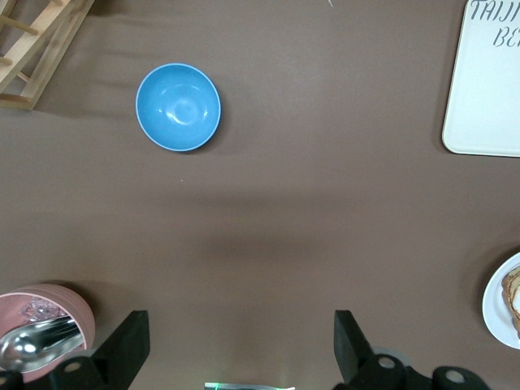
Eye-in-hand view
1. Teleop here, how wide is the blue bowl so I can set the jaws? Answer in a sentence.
Edge to edge, the blue bowl spans 13.2 cm.
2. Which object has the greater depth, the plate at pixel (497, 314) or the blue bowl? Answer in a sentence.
Checking the plate at pixel (497, 314) against the blue bowl, the farther from the camera turns out to be the plate.
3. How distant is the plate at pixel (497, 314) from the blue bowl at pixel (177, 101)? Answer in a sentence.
Taking depth into account, the blue bowl at pixel (177, 101) and the plate at pixel (497, 314) are 72.1 cm apart.
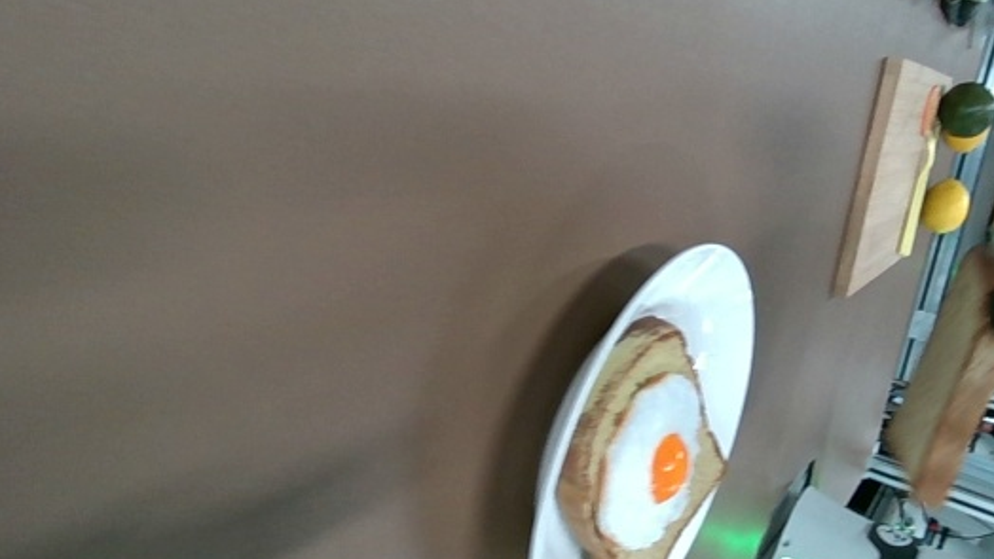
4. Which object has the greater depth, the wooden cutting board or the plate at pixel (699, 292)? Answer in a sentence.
Checking the wooden cutting board against the plate at pixel (699, 292), the farther from the camera turns out to be the wooden cutting board.
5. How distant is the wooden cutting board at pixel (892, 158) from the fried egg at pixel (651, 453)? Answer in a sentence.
Taking depth into account, the fried egg at pixel (651, 453) and the wooden cutting board at pixel (892, 158) are 55.9 cm apart.
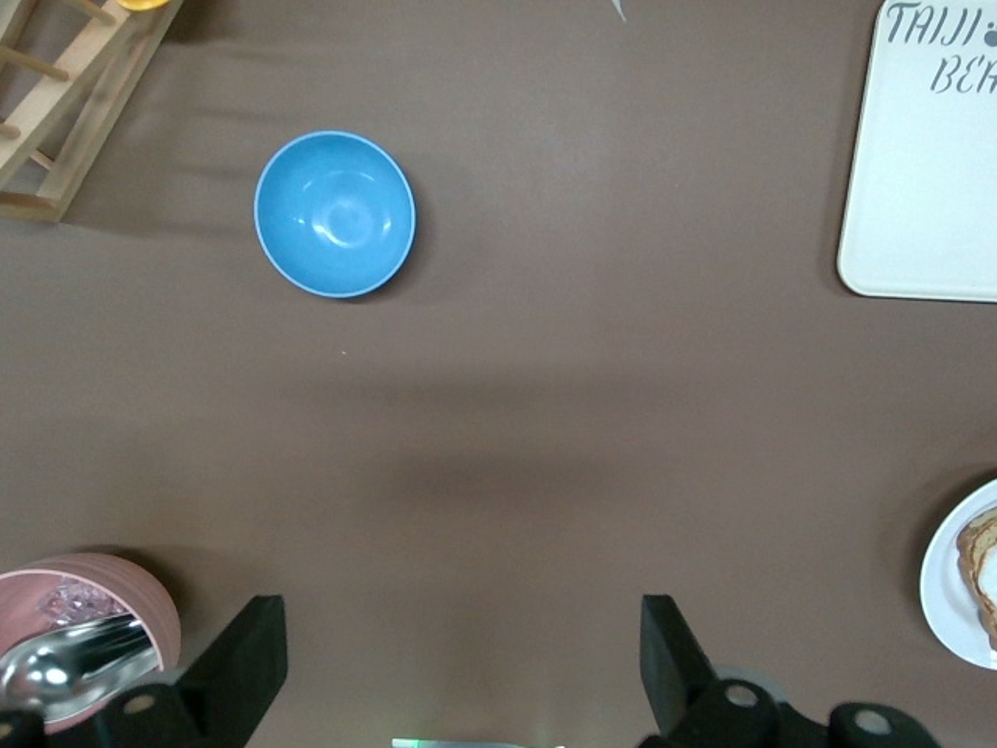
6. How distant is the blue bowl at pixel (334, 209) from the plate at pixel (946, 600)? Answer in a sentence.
Taking depth into account, the plate at pixel (946, 600) and the blue bowl at pixel (334, 209) are 71.1 cm apart.
